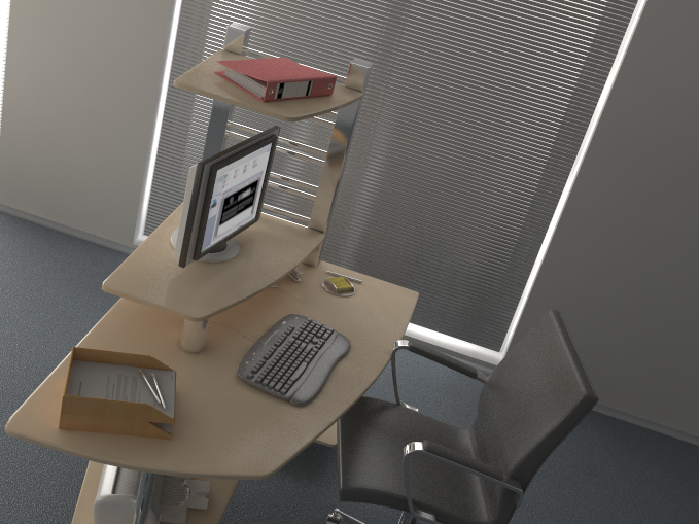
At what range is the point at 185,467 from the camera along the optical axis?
247 cm

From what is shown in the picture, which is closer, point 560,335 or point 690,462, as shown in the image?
point 560,335

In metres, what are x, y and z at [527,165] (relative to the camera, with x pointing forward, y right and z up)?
(4.22, 0.82, 0.45)

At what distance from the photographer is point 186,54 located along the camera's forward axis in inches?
170

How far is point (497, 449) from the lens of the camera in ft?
9.75

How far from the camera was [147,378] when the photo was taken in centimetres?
264

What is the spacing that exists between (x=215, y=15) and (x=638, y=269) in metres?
2.28

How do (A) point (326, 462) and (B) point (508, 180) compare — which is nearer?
(A) point (326, 462)

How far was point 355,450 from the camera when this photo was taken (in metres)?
3.01

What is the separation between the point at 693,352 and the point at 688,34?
1.50m

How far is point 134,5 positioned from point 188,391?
7.26 feet

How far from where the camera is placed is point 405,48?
4105 millimetres

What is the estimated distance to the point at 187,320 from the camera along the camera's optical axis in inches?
113

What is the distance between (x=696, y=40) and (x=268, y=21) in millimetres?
1850

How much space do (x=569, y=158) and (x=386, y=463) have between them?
185 cm

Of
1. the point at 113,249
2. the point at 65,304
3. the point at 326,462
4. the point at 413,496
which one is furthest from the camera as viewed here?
the point at 113,249

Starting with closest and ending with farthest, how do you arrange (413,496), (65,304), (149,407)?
(149,407)
(413,496)
(65,304)

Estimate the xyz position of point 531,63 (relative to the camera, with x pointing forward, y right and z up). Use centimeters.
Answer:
(402, 80, 87)

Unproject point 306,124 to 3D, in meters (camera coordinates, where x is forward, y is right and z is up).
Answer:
(4.35, -0.21, 0.66)

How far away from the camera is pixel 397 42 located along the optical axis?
410cm

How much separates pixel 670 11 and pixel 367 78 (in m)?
1.39

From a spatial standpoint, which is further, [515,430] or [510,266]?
[510,266]

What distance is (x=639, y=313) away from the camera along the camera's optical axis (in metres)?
4.35
